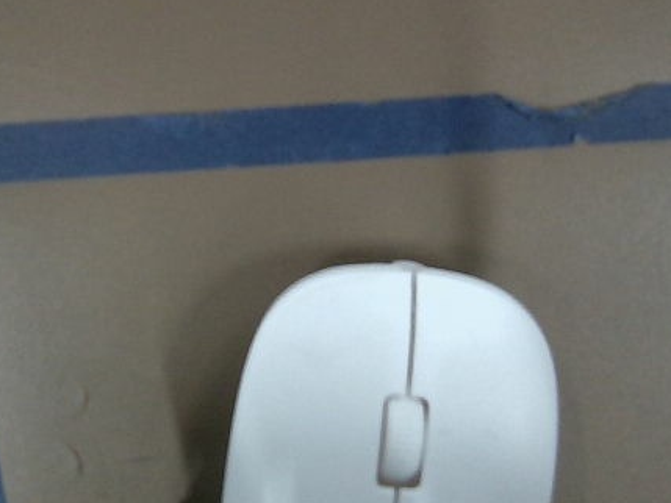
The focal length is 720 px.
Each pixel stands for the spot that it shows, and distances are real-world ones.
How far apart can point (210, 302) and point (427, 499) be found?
5.2 centimetres

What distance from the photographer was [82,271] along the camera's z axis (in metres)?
0.13

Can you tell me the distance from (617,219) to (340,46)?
59 millimetres

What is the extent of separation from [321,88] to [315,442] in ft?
0.20

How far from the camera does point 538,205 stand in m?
0.13

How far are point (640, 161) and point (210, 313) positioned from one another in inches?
3.24

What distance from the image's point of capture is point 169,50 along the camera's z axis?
12.0cm

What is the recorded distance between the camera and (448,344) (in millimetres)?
120

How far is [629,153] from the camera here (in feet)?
0.43

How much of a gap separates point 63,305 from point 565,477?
10.4 centimetres

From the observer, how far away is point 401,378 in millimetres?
120

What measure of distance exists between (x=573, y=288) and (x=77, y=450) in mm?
99

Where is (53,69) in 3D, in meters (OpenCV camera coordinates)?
(-0.046, -0.030, 0.119)

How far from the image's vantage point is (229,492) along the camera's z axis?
0.392 ft

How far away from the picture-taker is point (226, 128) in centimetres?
12.3

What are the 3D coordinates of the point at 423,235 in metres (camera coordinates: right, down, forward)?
(0.016, -0.003, 0.131)

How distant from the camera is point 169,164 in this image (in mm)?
124

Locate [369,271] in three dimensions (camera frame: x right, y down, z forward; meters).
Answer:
(0.006, 0.003, 0.120)
